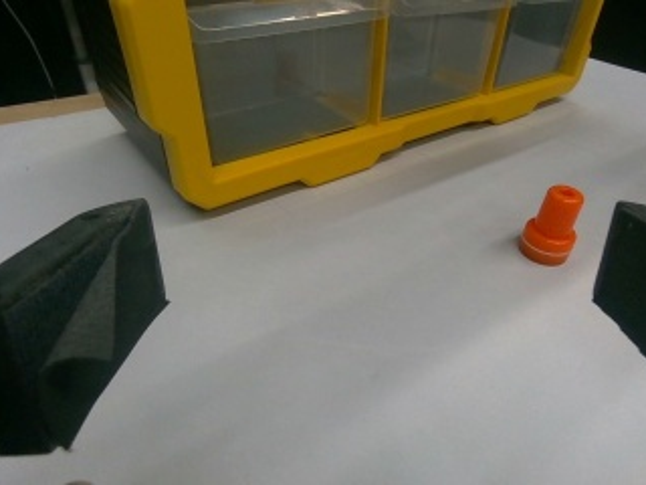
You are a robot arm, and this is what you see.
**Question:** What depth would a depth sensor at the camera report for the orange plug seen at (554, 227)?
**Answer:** 21.0 cm.

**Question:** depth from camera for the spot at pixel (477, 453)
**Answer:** 14.2 cm.

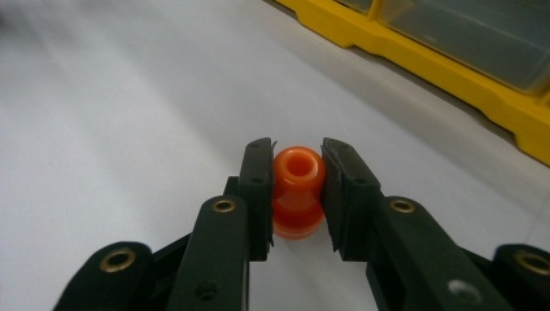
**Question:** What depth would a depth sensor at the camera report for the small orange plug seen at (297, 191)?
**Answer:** 9.4 cm.

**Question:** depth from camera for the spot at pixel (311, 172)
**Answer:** 9.6 cm.

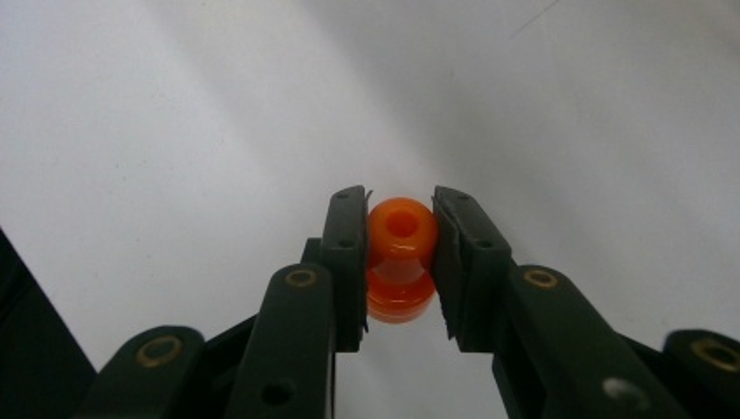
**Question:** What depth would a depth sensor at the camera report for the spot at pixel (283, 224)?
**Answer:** 14.9 cm.

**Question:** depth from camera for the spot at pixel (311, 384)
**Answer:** 5.0 cm.

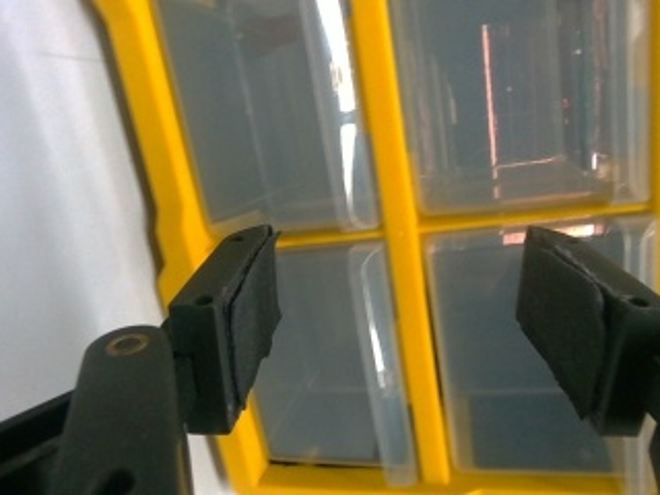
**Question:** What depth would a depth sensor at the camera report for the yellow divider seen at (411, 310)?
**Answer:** 18.1 cm.

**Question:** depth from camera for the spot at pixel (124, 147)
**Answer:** 19.9 cm.

